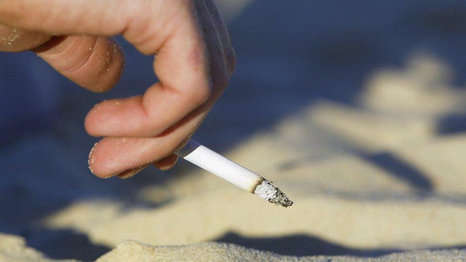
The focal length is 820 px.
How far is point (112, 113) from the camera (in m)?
0.34
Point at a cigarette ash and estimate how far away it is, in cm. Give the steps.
Pixel: (272, 194)
Edges: (257, 185), (292, 204)
Span in pixels = √((292 − 257)² + (204 − 185)²) = 40 px
Real span ≈ 1.9 cm
Distance = focal length × real span / span in pixels = 820 × 1.9 / 40 = 39.0 cm
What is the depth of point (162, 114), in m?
0.33
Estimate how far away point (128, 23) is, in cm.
32.6
